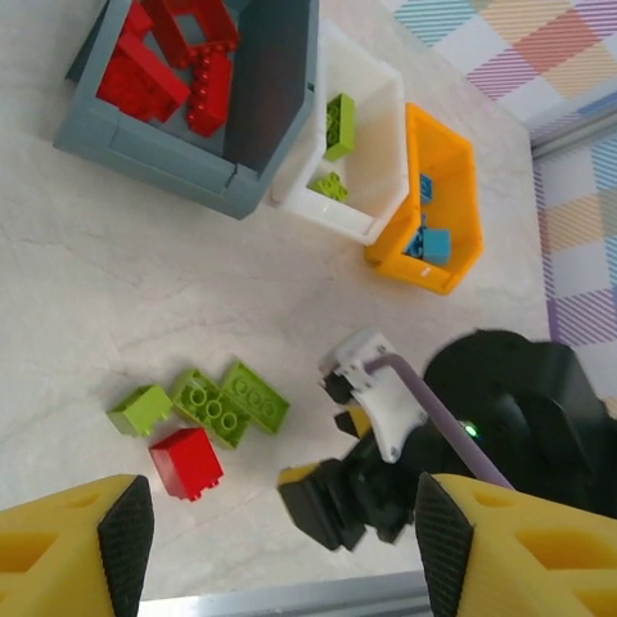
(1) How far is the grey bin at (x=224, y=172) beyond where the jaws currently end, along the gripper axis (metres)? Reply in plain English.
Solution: To be level with the grey bin, the gripper must still advance 0.320 m.
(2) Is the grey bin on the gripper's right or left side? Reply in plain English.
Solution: Relative to the gripper, the grey bin is on the left.
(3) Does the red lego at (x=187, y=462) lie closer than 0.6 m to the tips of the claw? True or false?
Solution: True
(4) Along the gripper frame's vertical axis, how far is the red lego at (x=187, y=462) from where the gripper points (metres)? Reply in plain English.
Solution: The gripper's vertical error to the red lego at (x=187, y=462), expressed in its own frame, is 0.173 m down.
